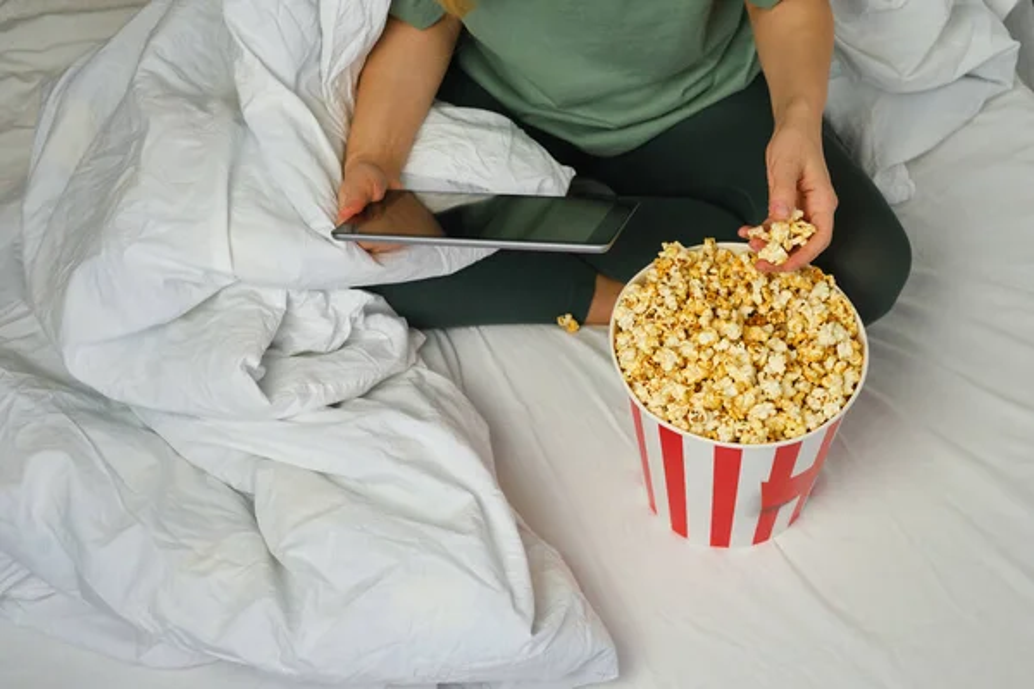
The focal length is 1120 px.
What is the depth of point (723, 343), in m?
0.81
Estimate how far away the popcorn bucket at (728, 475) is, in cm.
85.8
